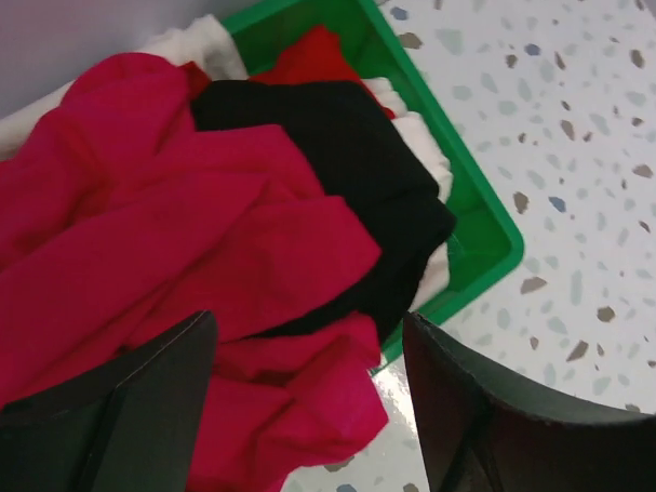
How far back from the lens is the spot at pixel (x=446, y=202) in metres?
0.329 meters.
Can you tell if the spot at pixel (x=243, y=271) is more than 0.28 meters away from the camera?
no
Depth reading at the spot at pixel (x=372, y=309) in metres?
Roughly 0.245 meters from the viewpoint.
